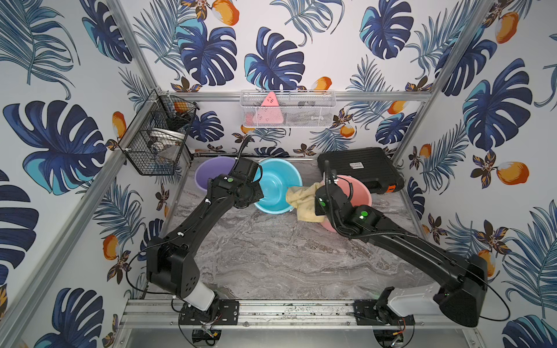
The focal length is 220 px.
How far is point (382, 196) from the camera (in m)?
1.082
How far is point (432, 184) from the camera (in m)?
0.957
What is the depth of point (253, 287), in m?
0.819
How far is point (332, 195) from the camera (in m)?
0.540
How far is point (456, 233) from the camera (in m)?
0.826
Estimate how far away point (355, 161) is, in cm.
114.0
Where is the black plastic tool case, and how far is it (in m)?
(373, 164), 1.119 m
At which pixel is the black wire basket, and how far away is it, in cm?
(152, 144), 85.0 cm
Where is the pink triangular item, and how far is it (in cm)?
(270, 114), 89.0 cm
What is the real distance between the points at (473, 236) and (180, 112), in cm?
124.6
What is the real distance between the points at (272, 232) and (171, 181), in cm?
59.1
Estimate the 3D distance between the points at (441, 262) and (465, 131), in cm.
60.9
